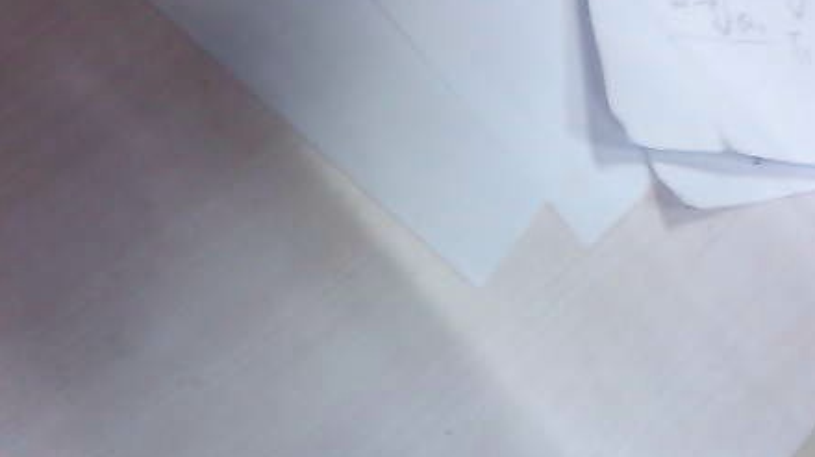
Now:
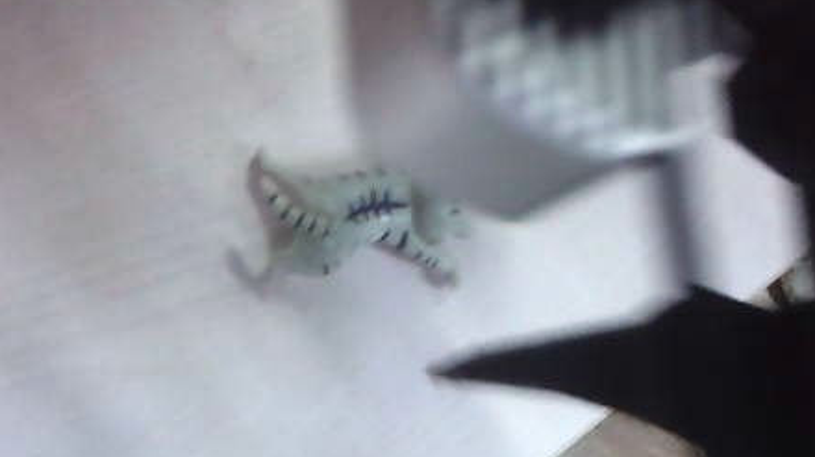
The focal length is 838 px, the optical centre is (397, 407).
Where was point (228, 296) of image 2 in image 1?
out of view
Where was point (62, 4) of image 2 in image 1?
out of view
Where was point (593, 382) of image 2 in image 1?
moved
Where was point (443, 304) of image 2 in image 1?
out of view
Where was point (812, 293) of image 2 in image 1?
moved
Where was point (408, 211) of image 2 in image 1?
out of view
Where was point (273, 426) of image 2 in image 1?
out of view
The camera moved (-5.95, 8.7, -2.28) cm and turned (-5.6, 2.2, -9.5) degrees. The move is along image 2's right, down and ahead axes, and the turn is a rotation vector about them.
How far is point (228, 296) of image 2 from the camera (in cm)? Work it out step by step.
In image 1: out of view, so can't triangulate
Depth ≈ 21.7 cm
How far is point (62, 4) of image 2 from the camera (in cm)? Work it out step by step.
In image 1: out of view, so can't triangulate
Depth ≈ 20.4 cm
